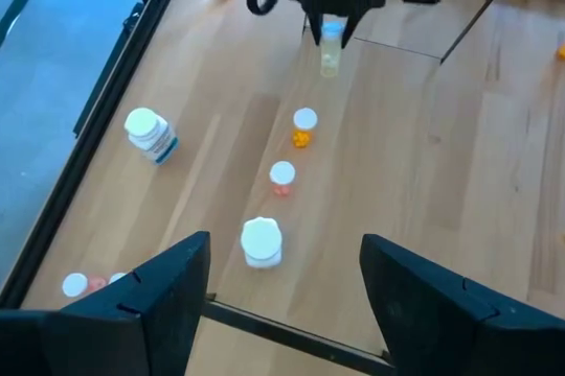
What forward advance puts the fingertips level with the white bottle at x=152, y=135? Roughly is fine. about 33 cm
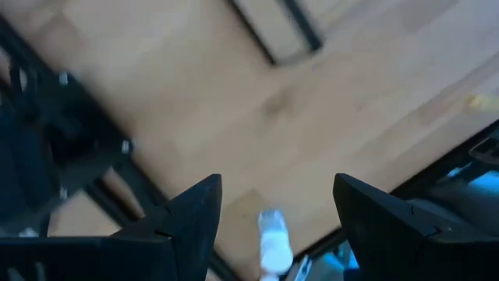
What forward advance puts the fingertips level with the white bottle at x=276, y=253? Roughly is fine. about 16 cm
